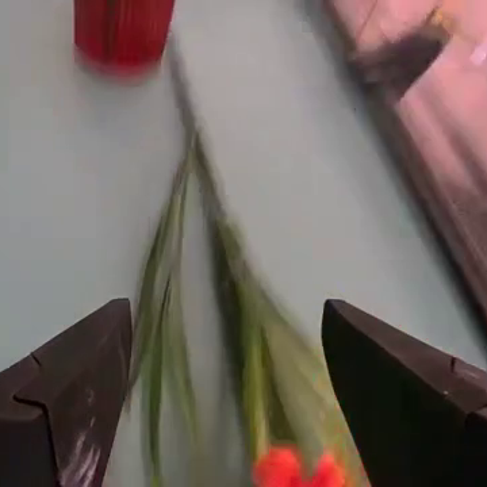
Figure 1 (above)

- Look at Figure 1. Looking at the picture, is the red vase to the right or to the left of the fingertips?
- left
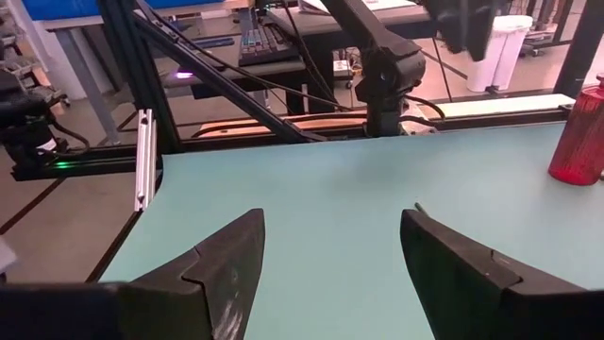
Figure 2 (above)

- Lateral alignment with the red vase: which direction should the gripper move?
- right
